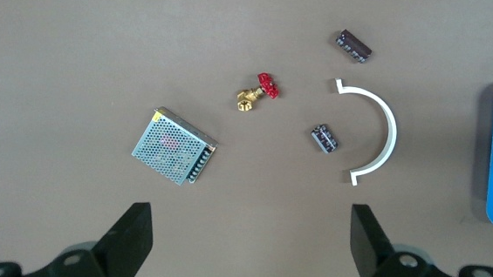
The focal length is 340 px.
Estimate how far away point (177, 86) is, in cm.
64.0
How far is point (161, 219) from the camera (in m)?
0.68
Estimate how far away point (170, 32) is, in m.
0.63
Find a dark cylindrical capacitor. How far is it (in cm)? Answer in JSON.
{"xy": [354, 44], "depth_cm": 58.5}
